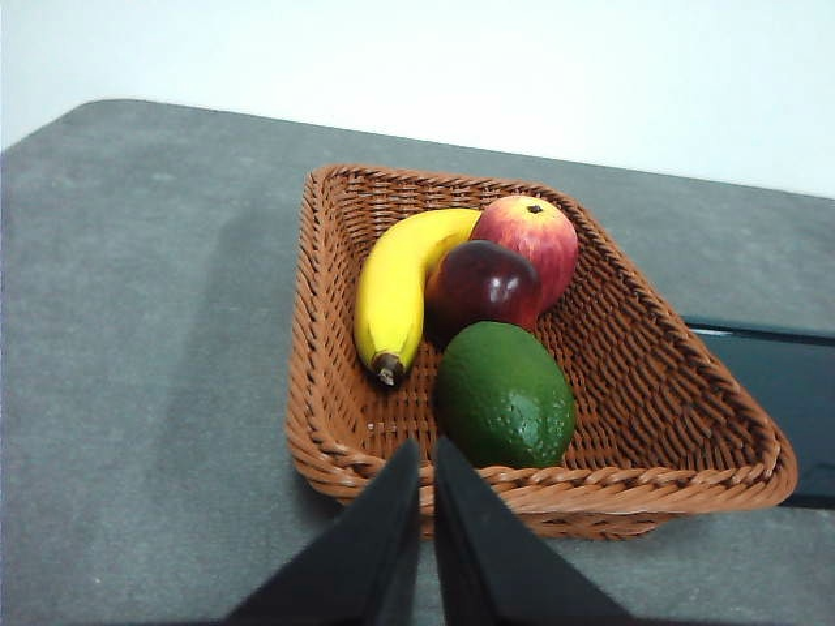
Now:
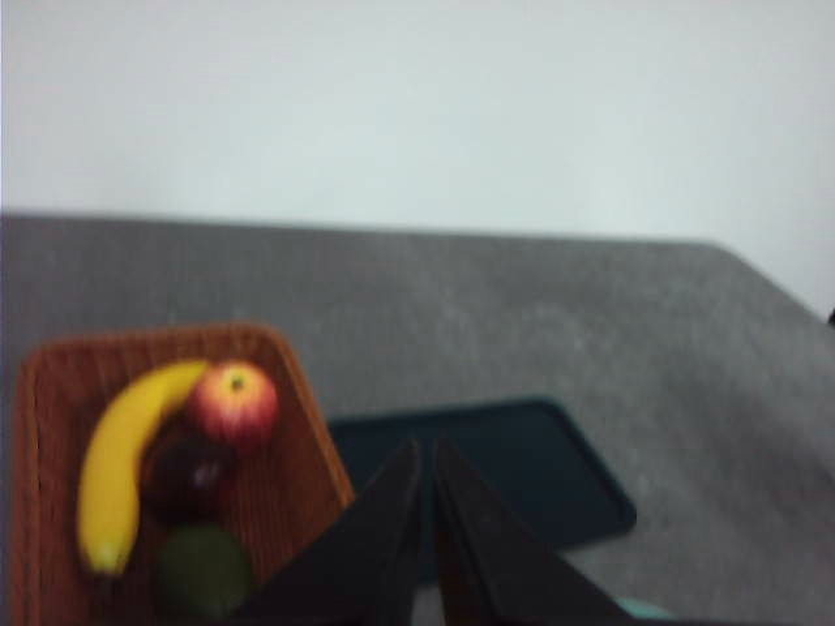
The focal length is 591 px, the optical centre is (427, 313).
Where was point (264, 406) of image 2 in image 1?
[566, 235]
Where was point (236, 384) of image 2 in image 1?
[534, 208]
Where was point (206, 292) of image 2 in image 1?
hidden
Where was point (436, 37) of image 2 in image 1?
out of view
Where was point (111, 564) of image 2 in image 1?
[394, 349]
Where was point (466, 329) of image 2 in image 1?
[777, 263]
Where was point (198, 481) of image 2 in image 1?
[495, 288]
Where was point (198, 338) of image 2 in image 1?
[481, 186]
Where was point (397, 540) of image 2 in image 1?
on the gripper
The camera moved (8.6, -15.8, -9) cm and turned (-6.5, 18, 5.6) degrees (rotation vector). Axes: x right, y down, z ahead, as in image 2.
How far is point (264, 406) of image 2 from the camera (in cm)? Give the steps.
Match in image 1: (566, 235)
Lens distortion: small
With the camera's turn undone = (566, 235) rotated by (6.5, -18, -5.6) degrees = (367, 163)
Parallax in y = 163 - 406 = -243 px
Pixels from centre = 163 - 313 = -150 px
Depth = (focal length · move down - pixels from centre · move ahead) / parallax = (591 · (-15.8) - (-150) · (-9)) / (-243) = (-9337.8 - 1350) / (-243) = -10687.8 / (-243) = 44.0 cm
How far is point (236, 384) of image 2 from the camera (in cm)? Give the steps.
Match in image 1: (534, 208)
Lens distortion: small
With the camera's turn undone = (534, 208) rotated by (6.5, -18, -5.6) degrees = (333, 136)
Parallax in y = 136 - 384 = -248 px
Pixels from centre = 136 - 313 = -177 px
Depth = (focal length · move down - pixels from centre · move ahead) / parallax = (591 · (-15.8) - (-177) · (-9)) / (-248) = (-9337.8 - 1593) / (-248) = -10930.8 / (-248) = 44.1 cm
